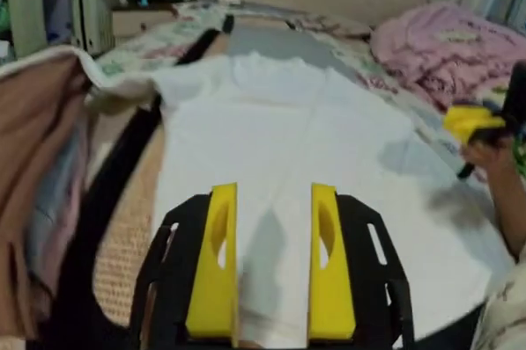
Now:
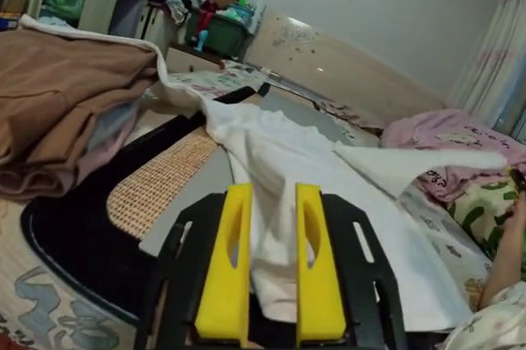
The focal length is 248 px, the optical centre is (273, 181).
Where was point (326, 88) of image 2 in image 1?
[296, 1]
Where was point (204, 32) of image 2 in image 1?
out of view
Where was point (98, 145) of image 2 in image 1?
[51, 233]
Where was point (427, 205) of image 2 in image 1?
[441, 121]
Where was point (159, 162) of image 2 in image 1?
[131, 198]
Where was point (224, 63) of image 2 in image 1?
[176, 8]
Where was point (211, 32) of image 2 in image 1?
out of view
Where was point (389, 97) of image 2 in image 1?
out of view
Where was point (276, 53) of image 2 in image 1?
out of view
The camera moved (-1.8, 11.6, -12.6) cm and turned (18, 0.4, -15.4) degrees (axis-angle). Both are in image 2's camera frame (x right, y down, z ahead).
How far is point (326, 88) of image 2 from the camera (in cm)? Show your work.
In image 1: (296, 1)
Lens distortion: too large to triangulate
Estimated depth: about 295.0 cm
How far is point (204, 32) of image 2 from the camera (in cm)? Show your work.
In image 1: out of view, so can't triangulate
Estimated depth: about 238.4 cm
